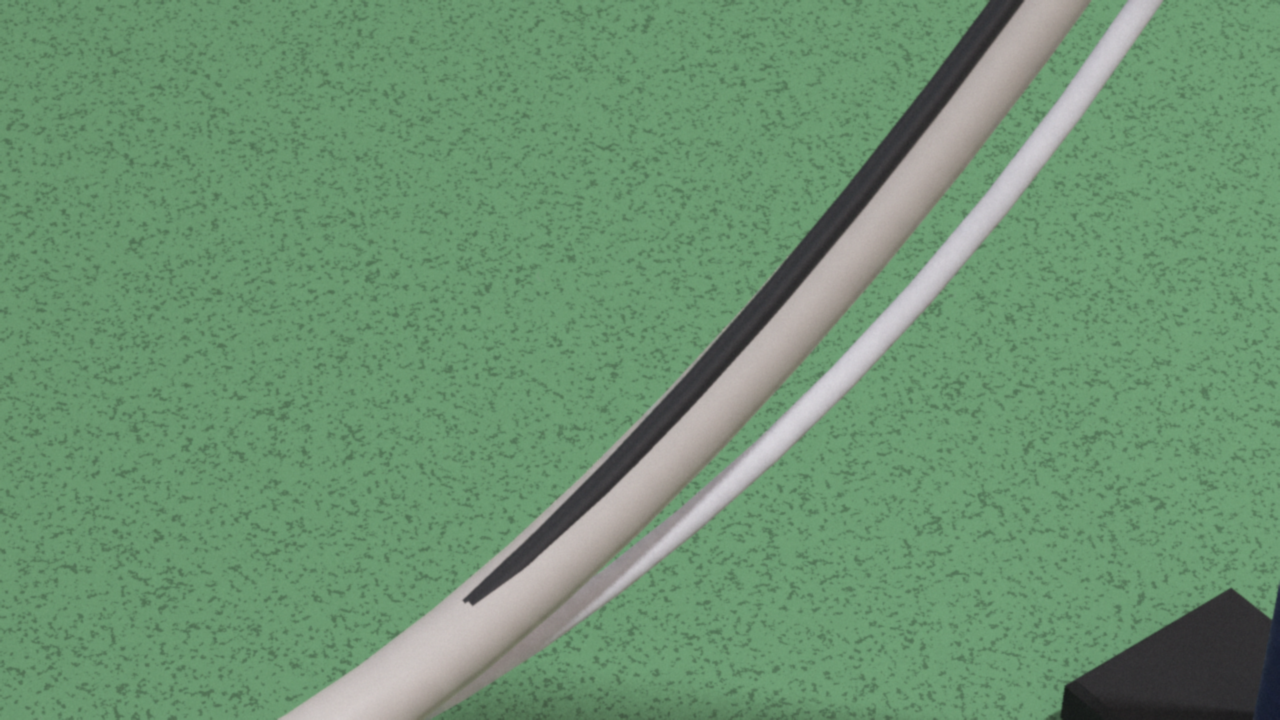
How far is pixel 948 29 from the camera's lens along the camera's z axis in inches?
41.69

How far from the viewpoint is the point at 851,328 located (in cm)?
95.4

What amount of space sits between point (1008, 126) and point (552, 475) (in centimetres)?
19.9

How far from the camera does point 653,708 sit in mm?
846

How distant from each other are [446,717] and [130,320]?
17.1 cm

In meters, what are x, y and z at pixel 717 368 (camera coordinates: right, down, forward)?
(0.013, 0.001, 0.593)

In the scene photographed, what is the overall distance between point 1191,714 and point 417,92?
324 mm

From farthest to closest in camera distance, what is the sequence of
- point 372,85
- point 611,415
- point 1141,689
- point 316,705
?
1. point 372,85
2. point 611,415
3. point 1141,689
4. point 316,705

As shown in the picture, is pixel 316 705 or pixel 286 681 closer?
pixel 316 705

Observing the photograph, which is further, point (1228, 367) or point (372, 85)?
point (372, 85)

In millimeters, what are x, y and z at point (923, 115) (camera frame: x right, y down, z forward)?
(47, -41, 591)

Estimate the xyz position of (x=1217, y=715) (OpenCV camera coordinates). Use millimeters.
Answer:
(135, 83, 827)

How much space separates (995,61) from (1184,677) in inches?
11.14

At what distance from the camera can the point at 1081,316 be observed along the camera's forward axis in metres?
0.959

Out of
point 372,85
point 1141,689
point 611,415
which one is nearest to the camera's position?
point 1141,689

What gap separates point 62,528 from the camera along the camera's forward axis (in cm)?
88.9

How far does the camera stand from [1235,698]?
2.728 ft

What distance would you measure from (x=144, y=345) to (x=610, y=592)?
1.184 ft

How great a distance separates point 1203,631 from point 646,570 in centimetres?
27.4

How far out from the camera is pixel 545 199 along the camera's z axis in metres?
0.993

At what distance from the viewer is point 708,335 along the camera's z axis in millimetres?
950

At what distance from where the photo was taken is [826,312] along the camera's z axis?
596 mm
